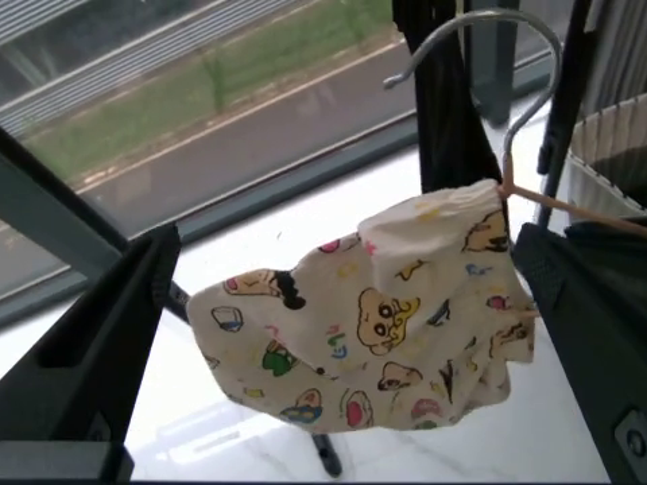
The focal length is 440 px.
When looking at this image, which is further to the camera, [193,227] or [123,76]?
[193,227]

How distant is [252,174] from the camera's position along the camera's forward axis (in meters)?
1.545

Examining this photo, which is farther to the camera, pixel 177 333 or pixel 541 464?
pixel 177 333

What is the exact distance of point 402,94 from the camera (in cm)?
149.6

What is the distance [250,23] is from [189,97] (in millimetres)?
268

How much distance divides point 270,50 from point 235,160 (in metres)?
0.399

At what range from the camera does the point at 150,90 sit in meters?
1.169

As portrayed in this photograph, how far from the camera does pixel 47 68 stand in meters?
1.030

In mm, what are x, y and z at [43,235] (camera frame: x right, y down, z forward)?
(-828, -21, 1248)

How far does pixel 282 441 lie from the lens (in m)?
1.152

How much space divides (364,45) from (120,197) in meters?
0.911

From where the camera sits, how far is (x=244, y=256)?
1.516m

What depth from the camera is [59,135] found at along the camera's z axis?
46.11 inches

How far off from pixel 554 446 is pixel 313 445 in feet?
1.875

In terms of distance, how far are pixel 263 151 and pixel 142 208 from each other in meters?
0.462

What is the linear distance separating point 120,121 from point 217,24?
387 millimetres

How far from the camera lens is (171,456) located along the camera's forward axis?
1.180 m

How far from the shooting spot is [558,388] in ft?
3.491

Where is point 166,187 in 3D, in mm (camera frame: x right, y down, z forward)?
(-534, -183, 1451)

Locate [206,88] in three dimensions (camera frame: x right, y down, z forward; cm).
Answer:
(-33.5, -43.7, 122.5)
